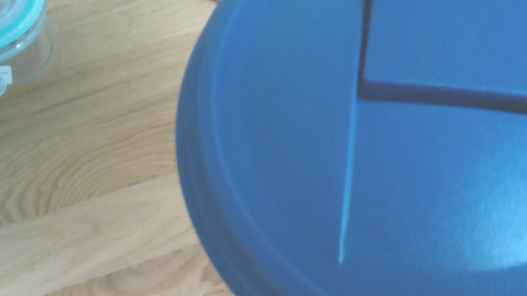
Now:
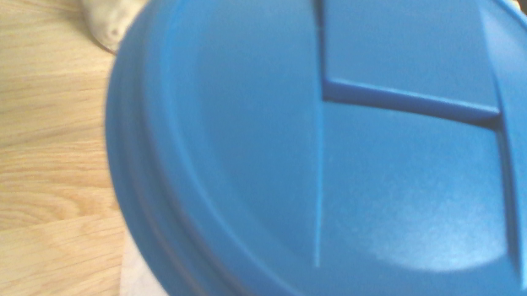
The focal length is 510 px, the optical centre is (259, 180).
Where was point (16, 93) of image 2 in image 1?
[150, 57]
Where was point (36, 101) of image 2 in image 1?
[168, 62]
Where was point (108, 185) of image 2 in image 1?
hidden
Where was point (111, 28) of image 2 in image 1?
out of view
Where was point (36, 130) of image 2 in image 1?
[172, 87]
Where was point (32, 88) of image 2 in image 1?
[162, 50]
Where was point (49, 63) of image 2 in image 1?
[173, 25]
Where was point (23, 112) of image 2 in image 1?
[158, 73]
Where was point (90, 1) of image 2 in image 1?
out of view
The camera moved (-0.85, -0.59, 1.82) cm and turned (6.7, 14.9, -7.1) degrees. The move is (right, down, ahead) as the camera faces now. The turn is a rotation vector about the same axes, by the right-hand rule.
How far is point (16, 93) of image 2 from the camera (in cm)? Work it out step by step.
In image 1: (150, 57)
Lens distortion: small
Corrected for the turn = (150, 57) rotated by (-6.7, -14.9, 7.1) degrees = (19, 89)
Shift in y = 89 − 93 = -4 px, too small to triangulate
Depth ≈ 32.6 cm
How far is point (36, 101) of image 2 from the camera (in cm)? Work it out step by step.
In image 1: (168, 62)
Lens distortion: small
Corrected for the turn = (168, 62) rotated by (-6.7, -14.9, 7.1) degrees = (38, 97)
Shift in y = 97 − 101 = -4 px, too small to triangulate
Depth ≈ 32.8 cm
